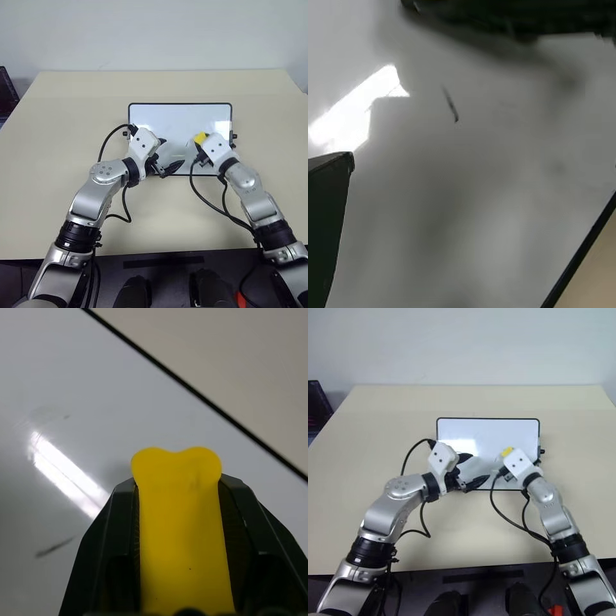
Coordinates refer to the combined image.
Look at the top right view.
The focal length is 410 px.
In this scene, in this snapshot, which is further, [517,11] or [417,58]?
[417,58]

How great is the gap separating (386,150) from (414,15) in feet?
0.214

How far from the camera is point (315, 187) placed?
0.258 ft

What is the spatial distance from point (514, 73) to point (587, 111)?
45 millimetres

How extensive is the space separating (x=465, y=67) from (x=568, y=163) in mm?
66

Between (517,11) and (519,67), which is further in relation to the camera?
(519,67)

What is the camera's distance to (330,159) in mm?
94

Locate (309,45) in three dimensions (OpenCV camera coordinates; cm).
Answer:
(-5.9, -4.2, 15.3)

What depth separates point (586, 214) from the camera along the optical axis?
7.35 inches

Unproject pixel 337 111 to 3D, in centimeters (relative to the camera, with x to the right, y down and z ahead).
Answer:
(-4.7, -1.6, 15.1)

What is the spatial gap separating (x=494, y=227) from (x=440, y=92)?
0.061 metres

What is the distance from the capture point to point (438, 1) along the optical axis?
0.475 ft

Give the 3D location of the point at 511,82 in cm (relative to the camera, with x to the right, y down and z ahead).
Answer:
(2.3, -3.4, 19.1)

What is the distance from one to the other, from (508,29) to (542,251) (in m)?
0.092

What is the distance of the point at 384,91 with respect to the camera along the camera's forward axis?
162 millimetres

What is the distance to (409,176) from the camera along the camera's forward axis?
0.156m

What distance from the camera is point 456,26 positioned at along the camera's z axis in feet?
0.607

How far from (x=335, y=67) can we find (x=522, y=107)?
0.085 metres

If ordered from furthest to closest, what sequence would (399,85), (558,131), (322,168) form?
(558,131) > (399,85) > (322,168)

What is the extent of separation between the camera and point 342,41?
0.159m

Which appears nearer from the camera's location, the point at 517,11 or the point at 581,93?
the point at 517,11

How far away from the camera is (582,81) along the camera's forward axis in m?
0.211

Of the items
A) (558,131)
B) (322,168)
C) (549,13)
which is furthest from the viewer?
(558,131)
